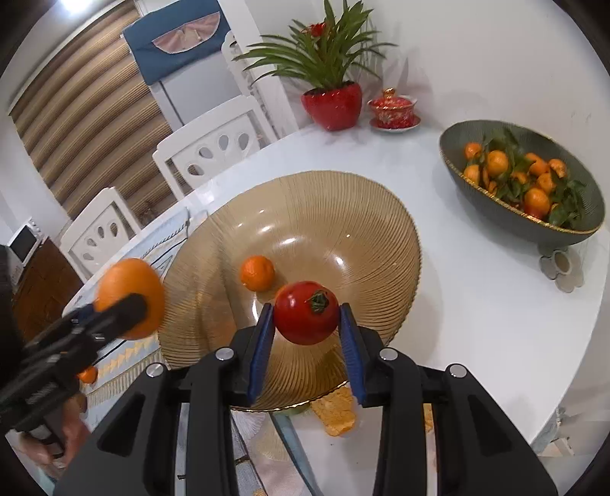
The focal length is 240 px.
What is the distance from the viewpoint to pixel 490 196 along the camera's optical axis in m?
0.168

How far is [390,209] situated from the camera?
8.41 inches

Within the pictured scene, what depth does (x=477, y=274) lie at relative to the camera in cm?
20.2

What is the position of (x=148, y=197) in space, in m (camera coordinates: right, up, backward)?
(-1.266, 0.439, -1.556)

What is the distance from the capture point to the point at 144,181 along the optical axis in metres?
1.475

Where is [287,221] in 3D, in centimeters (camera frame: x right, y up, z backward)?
(-2.4, 4.0, -31.1)

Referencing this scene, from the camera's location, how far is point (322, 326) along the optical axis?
0.111 metres

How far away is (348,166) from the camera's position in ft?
1.354

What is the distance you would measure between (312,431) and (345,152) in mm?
473

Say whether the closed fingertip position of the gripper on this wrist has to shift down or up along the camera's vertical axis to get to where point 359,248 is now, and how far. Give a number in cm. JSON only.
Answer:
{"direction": "up", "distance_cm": 4.1}

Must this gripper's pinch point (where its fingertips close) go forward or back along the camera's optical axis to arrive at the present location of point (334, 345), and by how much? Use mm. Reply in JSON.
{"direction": "forward", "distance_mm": 77}

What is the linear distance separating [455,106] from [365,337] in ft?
1.640

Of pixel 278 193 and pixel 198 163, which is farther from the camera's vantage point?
pixel 198 163

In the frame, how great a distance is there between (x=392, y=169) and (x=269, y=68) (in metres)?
0.487

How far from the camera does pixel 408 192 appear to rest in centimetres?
31.8

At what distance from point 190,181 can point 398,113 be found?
0.609 meters

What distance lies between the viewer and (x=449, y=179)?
30.8 cm

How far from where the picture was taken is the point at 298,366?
7.91 inches

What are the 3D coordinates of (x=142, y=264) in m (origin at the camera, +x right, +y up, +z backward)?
(-0.106, -0.008, -0.128)

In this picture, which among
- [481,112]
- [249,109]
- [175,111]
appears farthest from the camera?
[175,111]

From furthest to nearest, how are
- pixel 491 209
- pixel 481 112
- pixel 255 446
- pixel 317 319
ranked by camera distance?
pixel 481 112, pixel 491 209, pixel 255 446, pixel 317 319

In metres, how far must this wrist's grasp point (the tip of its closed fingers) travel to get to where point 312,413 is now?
0.114

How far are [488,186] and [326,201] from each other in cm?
21.5

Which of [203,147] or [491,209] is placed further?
[203,147]

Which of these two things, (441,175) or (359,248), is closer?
(359,248)

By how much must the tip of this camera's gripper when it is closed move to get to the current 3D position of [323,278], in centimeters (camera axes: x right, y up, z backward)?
(1.9, 0.7, -13.1)

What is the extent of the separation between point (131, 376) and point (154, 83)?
113.9cm
